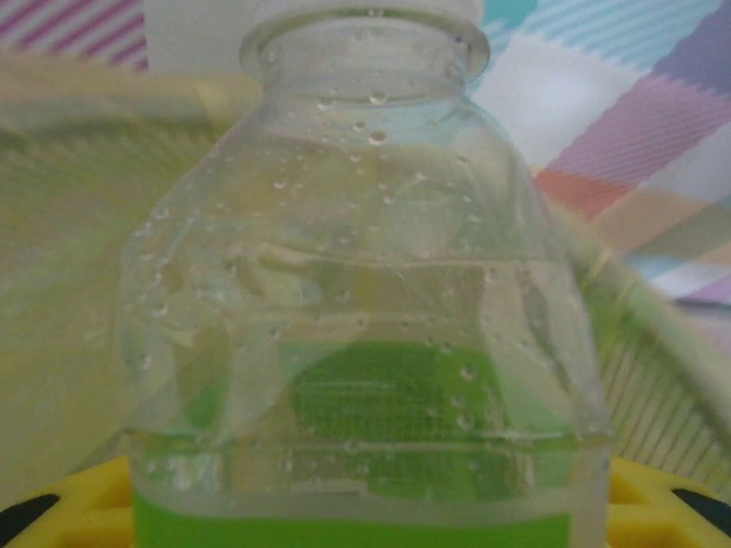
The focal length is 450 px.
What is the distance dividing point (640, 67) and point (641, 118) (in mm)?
45

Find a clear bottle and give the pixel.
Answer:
[366,287]

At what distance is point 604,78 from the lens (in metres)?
0.252

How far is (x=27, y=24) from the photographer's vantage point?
0.680 ft

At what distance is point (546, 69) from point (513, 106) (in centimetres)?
2.9

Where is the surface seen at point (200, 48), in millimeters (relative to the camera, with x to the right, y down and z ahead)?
(-79, -114, 223)

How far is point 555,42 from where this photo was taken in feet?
0.754

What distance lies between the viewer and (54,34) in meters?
0.212

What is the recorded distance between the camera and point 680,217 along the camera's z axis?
0.396 metres

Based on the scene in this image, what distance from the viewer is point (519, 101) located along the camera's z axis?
26.5 cm

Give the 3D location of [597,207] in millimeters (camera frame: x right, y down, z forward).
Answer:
(200, -57, 373)

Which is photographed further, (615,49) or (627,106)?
(627,106)

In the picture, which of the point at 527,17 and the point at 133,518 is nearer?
the point at 133,518

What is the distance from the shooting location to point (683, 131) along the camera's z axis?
0.295 meters

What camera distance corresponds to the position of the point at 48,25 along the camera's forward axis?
20.8 centimetres

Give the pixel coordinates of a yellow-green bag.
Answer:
(69, 287)

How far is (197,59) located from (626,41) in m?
0.223

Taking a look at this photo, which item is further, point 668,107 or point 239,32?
point 668,107

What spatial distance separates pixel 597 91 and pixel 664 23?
4.4 centimetres
